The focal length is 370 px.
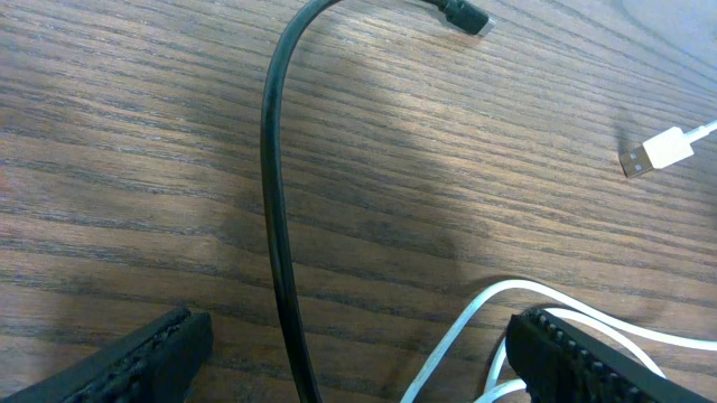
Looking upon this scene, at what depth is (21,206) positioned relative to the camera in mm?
98

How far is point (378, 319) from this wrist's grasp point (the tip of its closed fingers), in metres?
0.024

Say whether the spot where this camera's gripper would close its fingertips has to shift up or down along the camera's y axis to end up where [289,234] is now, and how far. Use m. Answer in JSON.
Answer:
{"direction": "up", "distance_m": 0.023}

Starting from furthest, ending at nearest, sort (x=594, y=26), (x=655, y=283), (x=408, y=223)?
(x=594, y=26)
(x=655, y=283)
(x=408, y=223)

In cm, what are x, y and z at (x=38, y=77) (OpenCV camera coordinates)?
(-9.8, -3.8, 11.0)

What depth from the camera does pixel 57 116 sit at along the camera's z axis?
108mm

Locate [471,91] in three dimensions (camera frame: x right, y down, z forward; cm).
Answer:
(5.0, -5.0, 16.5)

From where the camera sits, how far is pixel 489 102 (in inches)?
6.55

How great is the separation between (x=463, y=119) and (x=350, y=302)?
0.305ft

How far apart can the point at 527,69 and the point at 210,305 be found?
6.99 inches

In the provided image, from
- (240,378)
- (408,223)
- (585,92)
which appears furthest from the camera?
(585,92)

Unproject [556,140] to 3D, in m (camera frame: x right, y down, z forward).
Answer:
(0.093, -0.029, 0.172)

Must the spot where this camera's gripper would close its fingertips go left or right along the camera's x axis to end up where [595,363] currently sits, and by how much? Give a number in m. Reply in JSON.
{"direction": "right", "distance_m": 0.044}

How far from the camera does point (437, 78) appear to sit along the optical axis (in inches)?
6.34

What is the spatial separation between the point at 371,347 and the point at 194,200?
0.072 metres

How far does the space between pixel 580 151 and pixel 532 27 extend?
0.074 meters

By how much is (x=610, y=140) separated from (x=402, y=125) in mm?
117

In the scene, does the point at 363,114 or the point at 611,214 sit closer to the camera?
the point at 363,114

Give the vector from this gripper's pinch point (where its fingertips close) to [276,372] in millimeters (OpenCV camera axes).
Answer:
(-23, 15, 9)

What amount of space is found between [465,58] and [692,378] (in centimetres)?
16.8

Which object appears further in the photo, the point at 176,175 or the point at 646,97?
the point at 646,97

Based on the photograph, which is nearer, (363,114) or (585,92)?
(363,114)

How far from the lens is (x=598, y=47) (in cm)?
20.9

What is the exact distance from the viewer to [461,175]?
14.8cm

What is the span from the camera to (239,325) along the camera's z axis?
10.5cm

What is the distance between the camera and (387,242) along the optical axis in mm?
128

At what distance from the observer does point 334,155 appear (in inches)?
5.23
